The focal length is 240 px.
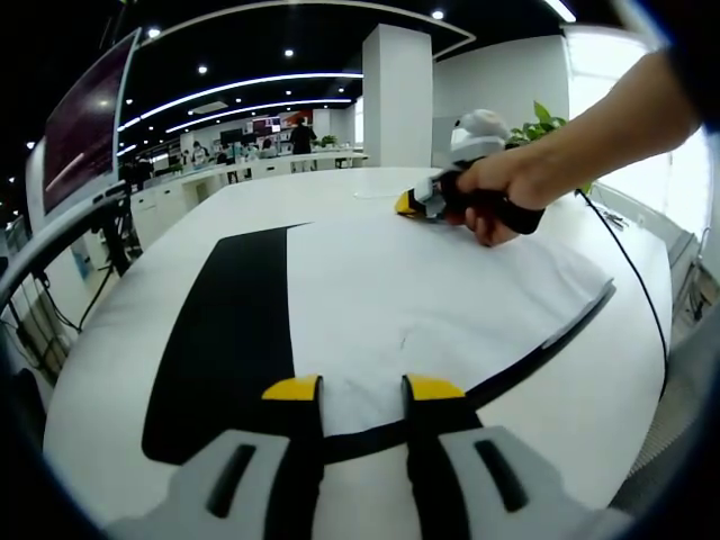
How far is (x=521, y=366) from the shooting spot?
12.0 cm

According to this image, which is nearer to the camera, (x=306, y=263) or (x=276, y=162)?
(x=306, y=263)

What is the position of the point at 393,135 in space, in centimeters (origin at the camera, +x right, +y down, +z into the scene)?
(36.3, -160.7, 249.8)

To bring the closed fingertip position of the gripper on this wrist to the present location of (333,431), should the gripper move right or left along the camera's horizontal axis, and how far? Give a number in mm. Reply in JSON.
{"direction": "left", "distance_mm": 18}

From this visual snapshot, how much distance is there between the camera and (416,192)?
29.3cm

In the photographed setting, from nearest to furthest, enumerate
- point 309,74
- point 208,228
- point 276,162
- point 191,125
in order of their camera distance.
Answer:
point 208,228
point 276,162
point 309,74
point 191,125

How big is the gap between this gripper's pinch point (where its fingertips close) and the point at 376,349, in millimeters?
27

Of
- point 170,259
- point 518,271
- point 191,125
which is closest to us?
point 518,271

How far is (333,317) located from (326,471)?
4.20 inches

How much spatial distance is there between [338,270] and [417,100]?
10.046 feet

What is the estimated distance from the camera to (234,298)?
0.621 feet

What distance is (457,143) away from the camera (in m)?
0.24

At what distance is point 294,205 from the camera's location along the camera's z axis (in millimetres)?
455

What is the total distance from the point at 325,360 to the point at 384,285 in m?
0.09

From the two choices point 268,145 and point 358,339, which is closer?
point 358,339

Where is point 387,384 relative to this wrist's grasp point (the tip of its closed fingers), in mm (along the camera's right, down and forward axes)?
(10, 4, 3)

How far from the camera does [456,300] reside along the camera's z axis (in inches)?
6.81

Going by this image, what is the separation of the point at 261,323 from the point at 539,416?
0.650ft

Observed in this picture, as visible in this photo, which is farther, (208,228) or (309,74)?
(309,74)

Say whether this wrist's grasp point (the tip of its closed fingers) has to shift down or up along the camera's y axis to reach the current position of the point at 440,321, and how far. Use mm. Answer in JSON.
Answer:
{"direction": "up", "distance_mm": 23}

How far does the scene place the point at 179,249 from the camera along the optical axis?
0.30 m

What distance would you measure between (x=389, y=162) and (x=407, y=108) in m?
0.76

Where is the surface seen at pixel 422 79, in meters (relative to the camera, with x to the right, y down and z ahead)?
(0.744, -2.380, 2.181)

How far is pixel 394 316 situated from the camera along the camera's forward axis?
6.48 inches

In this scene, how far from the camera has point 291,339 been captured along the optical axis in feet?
0.49

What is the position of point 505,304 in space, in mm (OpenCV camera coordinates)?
(114, 27, 163)

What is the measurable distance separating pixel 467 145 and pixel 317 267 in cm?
21.8
